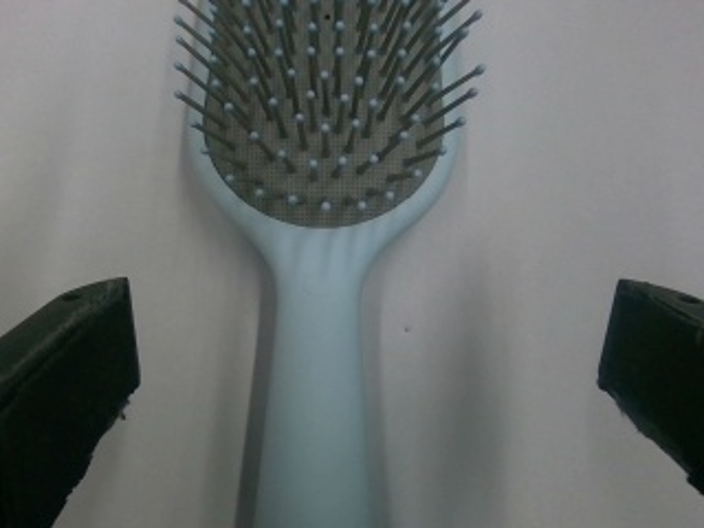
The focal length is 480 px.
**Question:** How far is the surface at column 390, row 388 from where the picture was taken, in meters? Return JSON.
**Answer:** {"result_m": 0.125}

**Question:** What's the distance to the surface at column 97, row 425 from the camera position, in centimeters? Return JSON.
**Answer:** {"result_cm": 7.1}

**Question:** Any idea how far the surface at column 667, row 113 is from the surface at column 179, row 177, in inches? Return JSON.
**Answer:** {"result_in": 5.8}

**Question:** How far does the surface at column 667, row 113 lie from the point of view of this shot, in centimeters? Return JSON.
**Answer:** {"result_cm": 14.8}

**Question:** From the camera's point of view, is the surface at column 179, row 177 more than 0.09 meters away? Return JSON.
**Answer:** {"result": true}

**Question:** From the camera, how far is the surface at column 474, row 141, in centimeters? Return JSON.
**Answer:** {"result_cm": 14.2}

